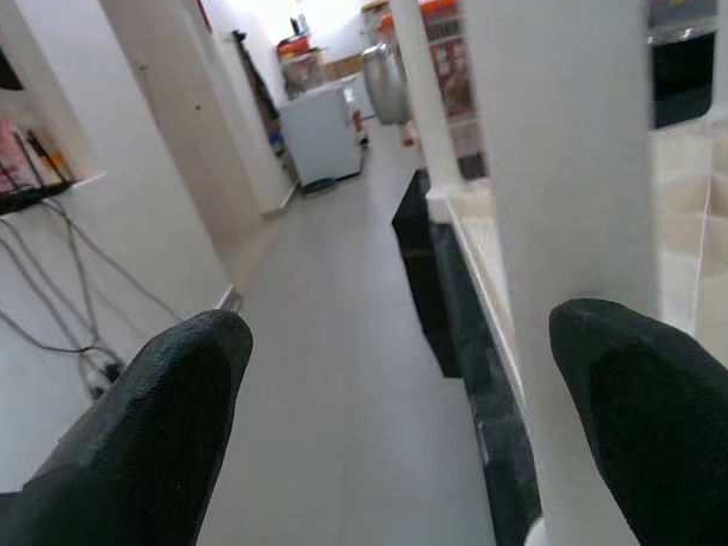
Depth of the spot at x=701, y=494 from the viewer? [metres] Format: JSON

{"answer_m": 0.061}

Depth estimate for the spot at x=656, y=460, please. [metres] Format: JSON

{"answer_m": 0.068}

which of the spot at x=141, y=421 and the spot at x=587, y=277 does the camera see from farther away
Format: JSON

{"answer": "spot at x=587, y=277"}

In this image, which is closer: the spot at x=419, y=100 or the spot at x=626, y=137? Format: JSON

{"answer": "spot at x=626, y=137"}

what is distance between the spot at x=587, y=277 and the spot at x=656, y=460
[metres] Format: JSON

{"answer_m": 0.040}

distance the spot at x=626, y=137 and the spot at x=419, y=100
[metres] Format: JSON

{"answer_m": 0.511}

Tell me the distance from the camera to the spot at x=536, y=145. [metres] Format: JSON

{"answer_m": 0.092}

